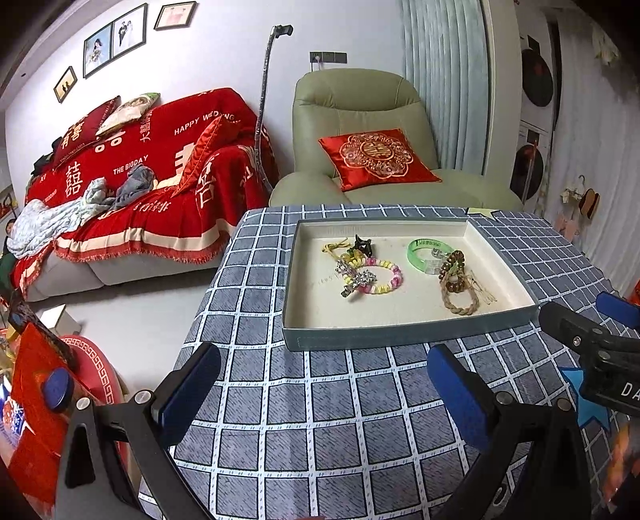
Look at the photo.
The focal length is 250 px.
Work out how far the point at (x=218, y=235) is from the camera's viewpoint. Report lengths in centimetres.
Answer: 86.8 cm
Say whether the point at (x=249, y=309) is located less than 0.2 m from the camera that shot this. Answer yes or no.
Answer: No
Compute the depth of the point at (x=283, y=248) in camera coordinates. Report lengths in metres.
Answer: 0.375 m
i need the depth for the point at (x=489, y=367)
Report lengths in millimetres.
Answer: 192 mm
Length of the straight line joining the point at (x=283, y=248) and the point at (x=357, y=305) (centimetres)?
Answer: 16.2 cm
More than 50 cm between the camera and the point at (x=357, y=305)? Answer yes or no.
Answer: No
